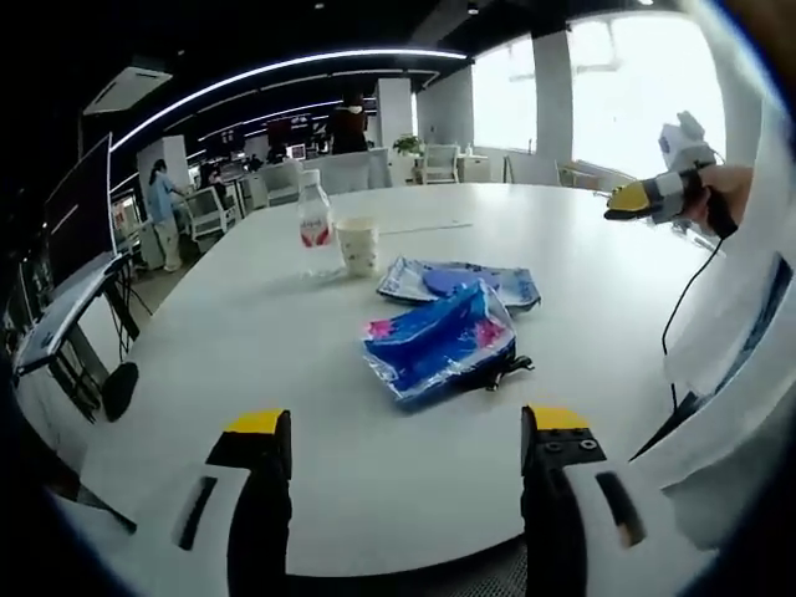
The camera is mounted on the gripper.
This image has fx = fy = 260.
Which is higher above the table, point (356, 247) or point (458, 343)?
point (356, 247)
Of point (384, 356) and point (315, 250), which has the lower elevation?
point (384, 356)
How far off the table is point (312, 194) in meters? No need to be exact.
0.14 metres
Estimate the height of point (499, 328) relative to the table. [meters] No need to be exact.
0.04 metres
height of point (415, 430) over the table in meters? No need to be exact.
0.00 metres
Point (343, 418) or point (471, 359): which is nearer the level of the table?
point (343, 418)
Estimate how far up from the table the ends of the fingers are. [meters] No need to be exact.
0.09 metres
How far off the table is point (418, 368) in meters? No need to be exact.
0.02 metres
